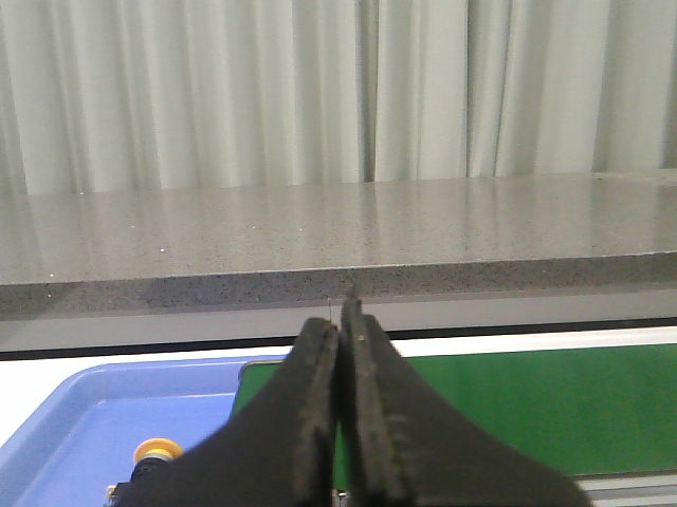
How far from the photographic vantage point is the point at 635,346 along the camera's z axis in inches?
17.65

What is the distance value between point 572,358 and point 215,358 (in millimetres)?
330

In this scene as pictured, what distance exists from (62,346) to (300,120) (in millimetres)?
666

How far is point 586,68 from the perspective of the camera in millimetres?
1113

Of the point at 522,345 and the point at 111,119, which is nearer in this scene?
the point at 522,345

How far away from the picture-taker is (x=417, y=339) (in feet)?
2.058

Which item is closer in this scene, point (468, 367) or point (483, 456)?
point (483, 456)

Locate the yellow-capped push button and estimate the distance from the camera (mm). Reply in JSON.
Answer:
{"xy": [160, 450], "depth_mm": 389}

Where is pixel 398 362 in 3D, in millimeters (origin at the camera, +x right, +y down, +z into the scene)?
(10, 23, 91)

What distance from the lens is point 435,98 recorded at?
1.117 m

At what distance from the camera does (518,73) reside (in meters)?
1.110

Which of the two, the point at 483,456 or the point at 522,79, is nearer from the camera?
the point at 483,456

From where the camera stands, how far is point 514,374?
40.9 cm

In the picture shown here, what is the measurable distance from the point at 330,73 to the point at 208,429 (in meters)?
0.824

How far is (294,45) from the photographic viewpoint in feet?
3.514

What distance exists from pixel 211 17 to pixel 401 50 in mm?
393

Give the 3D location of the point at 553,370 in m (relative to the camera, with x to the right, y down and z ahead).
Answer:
(0.169, 0.109, 0.414)

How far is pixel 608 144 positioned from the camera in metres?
1.186
